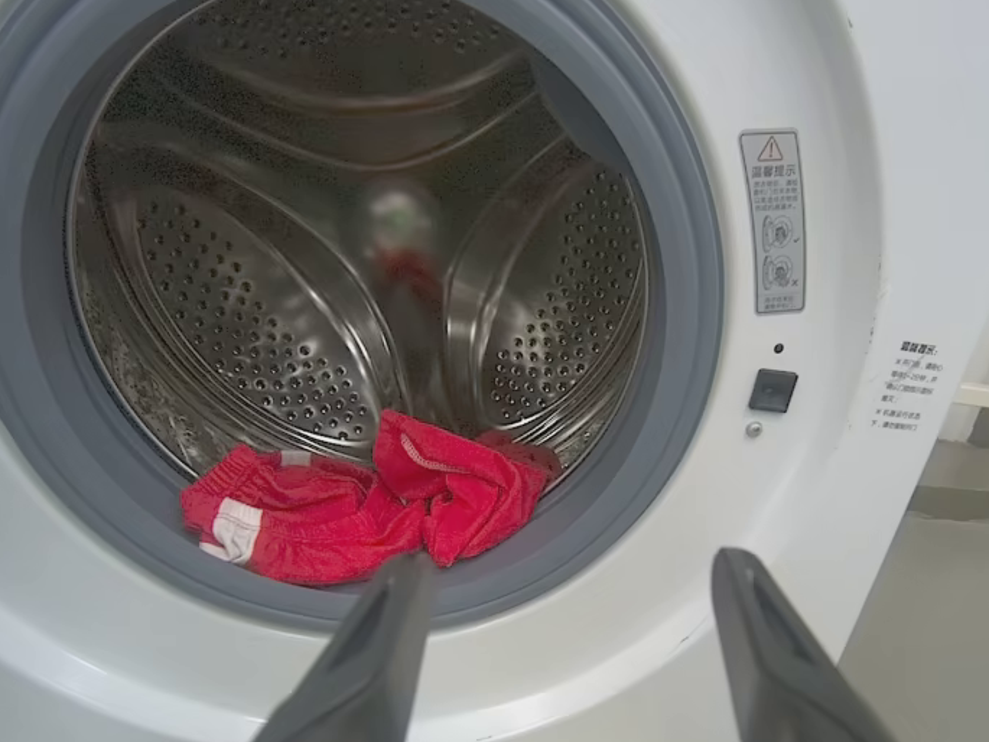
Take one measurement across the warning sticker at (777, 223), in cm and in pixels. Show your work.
Real span: about 7.9 cm
Endpoints: (768, 132), (786, 310)
Span in the image = sqrt((786 - 768)^2 + (310 - 132)^2) = 179 px
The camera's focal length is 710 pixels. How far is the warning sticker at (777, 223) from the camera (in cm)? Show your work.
Distance from the camera = focal length * real span / span in the image = 710 * 7.9 / 179 = 31.3 cm
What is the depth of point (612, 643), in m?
0.407
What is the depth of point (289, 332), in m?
0.628
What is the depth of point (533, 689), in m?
0.413
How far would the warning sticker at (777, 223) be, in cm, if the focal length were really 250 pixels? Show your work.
Distance from the camera = focal length * real span / span in the image = 250 * 7.9 / 179 = 11.0 cm
